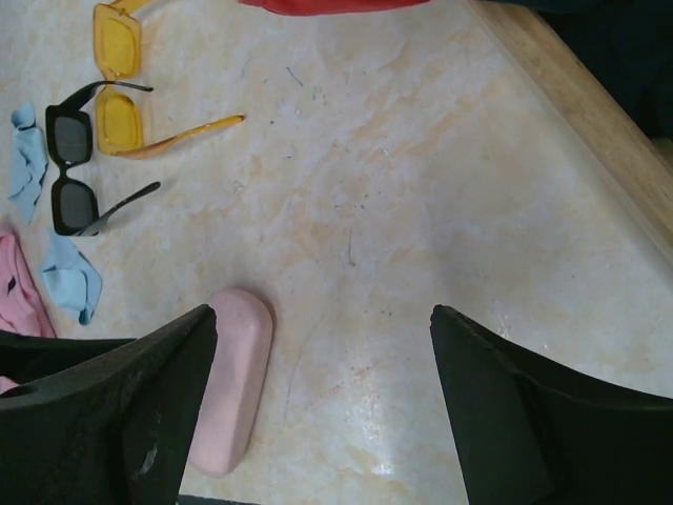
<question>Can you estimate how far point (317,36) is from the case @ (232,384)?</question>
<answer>approx. 268 millimetres</answer>
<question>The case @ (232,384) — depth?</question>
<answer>approx. 313 millimetres</answer>
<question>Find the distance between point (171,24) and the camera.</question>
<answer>approx. 392 millimetres</answer>
